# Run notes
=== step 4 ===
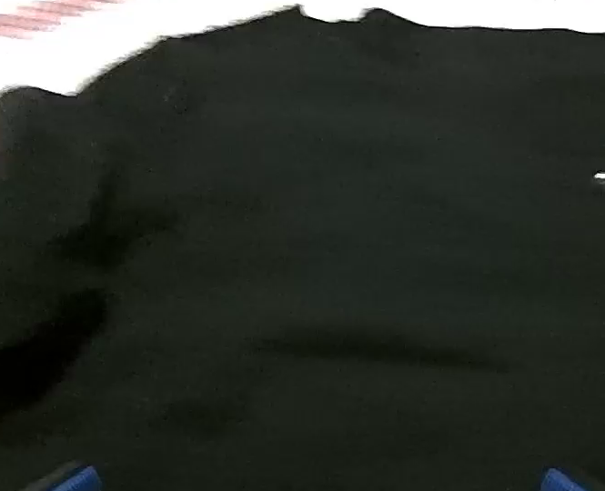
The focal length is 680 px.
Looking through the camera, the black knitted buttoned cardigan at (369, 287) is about 219 mm away.
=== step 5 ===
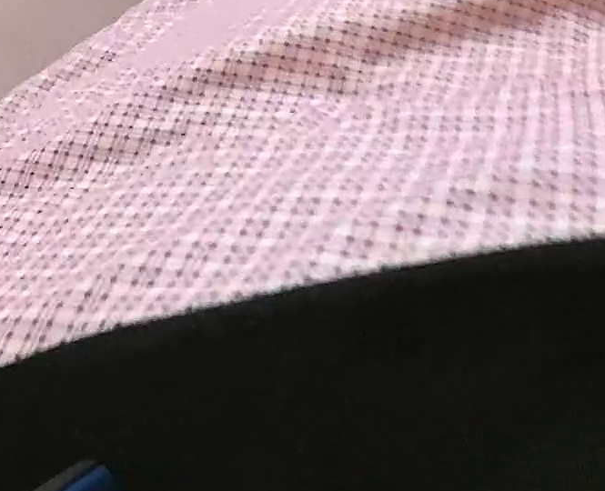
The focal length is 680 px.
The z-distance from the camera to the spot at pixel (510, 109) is 268 mm.
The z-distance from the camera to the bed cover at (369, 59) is 335 mm.
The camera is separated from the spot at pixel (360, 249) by 208 mm.
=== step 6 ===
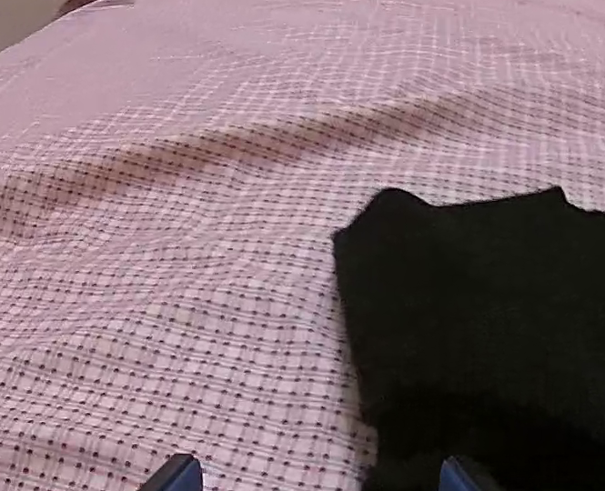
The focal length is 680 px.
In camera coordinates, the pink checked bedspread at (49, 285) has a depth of 325 mm.
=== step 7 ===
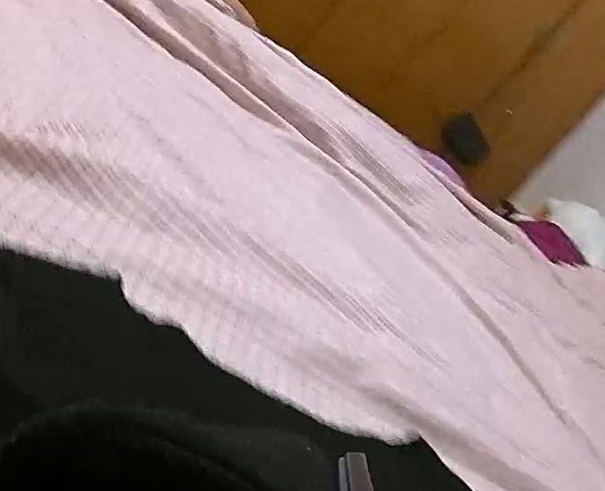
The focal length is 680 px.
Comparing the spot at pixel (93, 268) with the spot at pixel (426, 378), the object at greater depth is the spot at pixel (426, 378).
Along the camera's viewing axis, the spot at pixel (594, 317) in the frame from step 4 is 202 mm out.
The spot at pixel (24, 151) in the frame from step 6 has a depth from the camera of 436 mm.
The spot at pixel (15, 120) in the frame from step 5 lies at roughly 402 mm from the camera.
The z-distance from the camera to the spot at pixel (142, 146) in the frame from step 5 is 317 mm.
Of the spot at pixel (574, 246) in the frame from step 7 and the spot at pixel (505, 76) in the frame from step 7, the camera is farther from the spot at pixel (505, 76) in the frame from step 7.
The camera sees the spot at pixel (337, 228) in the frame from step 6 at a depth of 347 mm.
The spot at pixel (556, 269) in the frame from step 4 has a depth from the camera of 218 mm.
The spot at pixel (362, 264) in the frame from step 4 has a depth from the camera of 227 mm.
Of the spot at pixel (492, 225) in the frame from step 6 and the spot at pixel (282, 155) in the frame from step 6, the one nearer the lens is the spot at pixel (492, 225) in the frame from step 6.
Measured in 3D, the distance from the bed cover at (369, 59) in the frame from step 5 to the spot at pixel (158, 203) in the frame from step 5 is 137 mm.
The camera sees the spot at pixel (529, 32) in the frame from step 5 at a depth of 333 mm.
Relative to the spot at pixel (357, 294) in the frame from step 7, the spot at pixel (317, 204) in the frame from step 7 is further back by 149 mm.
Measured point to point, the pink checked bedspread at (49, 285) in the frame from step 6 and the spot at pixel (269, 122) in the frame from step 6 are 171 mm apart.
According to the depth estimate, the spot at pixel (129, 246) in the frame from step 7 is 458 mm from the camera.
